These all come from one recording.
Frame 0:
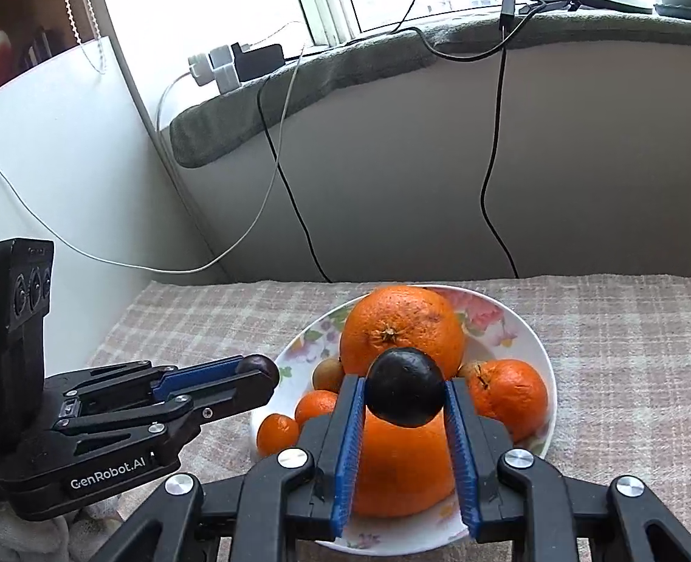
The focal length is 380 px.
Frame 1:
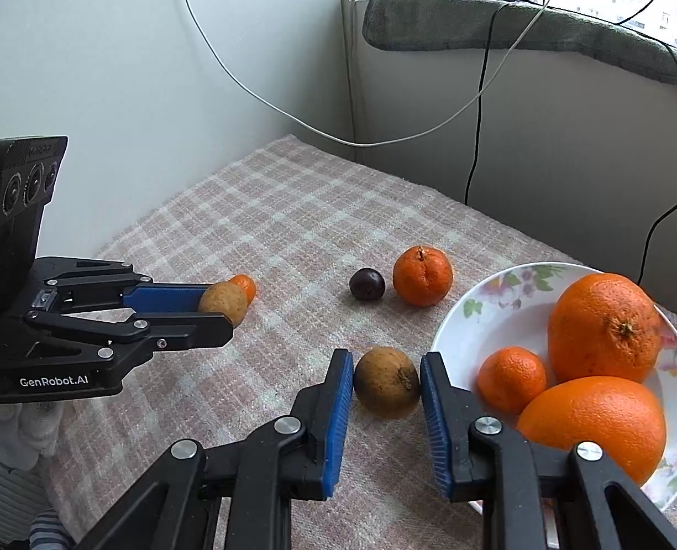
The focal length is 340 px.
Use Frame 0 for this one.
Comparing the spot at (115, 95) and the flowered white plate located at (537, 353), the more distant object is the spot at (115, 95).
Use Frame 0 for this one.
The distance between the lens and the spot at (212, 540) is 6.7 centimeters.
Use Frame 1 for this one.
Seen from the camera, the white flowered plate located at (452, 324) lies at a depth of 18.1 centimeters.
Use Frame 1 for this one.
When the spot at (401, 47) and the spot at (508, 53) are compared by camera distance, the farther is the spot at (401, 47).
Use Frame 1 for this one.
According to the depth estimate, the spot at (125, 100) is 29.6 centimeters from the camera.
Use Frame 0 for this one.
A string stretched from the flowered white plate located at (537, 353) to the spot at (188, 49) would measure 71.5 centimeters.
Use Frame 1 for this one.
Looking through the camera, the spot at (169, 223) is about 35.8 centimeters away.
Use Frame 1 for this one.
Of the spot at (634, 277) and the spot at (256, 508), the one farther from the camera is the spot at (634, 277).
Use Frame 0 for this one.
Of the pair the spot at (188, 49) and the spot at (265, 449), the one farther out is the spot at (188, 49).
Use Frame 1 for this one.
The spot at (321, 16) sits 40.1 centimeters from the camera.
